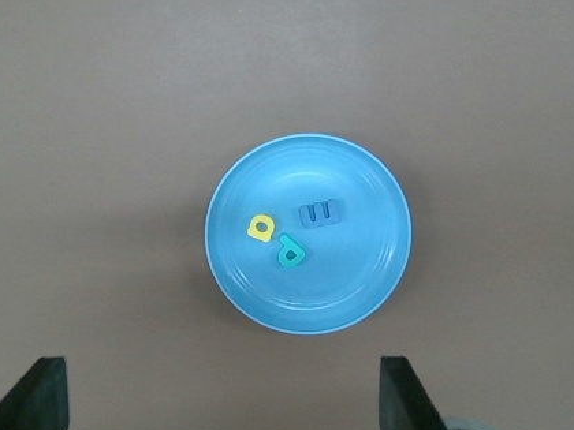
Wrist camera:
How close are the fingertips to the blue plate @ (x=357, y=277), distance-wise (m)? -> 0.380 m.
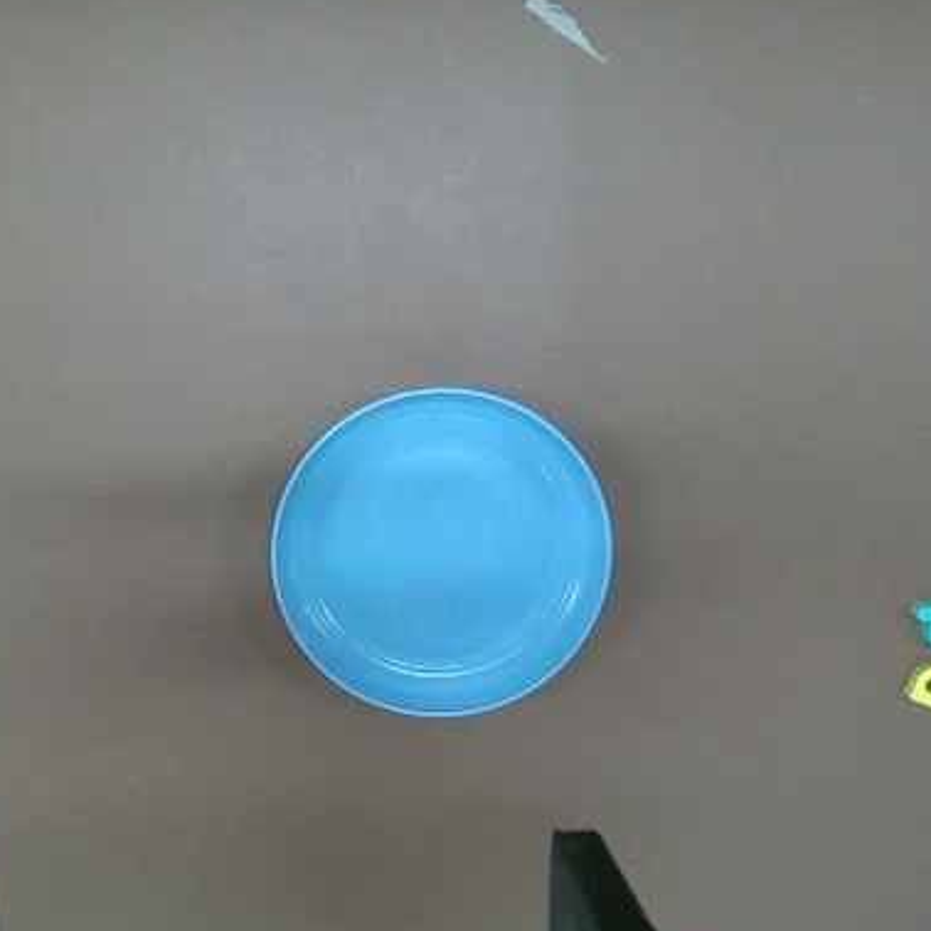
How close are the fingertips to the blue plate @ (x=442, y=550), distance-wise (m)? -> 0.415 m.
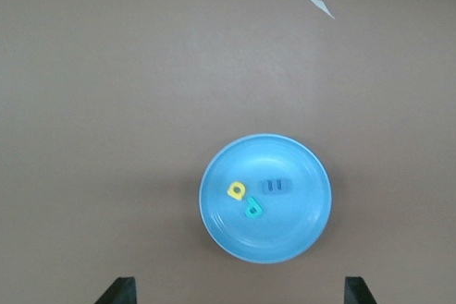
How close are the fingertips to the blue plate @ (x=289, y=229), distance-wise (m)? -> 0.402 m.
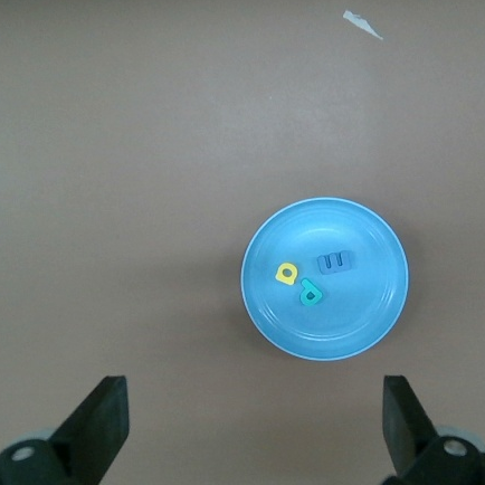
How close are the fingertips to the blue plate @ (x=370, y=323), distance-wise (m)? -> 0.384 m.
